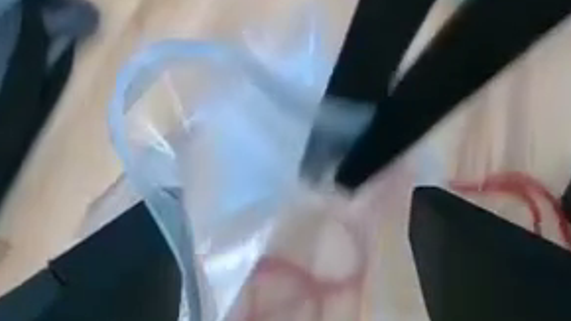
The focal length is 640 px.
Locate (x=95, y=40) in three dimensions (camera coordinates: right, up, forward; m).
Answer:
(-0.114, 0.072, 0.372)

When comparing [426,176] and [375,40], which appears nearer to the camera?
[375,40]

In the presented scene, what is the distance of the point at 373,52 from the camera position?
0.096 meters

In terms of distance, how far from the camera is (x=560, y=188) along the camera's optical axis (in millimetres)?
326

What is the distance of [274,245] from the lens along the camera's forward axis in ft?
1.009

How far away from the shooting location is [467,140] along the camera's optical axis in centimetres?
34.0

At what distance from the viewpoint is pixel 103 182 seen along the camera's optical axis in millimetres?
323

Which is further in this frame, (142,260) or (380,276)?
(380,276)

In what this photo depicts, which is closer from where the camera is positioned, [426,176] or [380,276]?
[380,276]

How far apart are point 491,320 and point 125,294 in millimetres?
44

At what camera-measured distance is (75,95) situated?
1.152 feet

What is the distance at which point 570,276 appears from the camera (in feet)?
0.247

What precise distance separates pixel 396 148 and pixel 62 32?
304 mm

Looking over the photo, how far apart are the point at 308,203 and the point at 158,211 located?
0.757 feet

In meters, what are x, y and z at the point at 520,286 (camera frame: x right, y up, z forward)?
(0.026, -0.014, 0.074)

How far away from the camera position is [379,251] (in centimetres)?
30.7

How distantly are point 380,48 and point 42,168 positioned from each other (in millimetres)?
271

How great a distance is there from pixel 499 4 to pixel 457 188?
9.56 inches

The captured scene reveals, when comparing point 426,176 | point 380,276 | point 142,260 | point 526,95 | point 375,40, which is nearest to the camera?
point 142,260

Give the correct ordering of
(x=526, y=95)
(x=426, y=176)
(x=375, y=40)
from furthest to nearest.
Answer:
(x=526, y=95)
(x=426, y=176)
(x=375, y=40)

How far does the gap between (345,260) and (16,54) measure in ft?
0.700

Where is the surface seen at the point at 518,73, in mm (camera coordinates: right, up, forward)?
(130, 49, 363)

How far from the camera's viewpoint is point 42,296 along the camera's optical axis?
6.6 centimetres
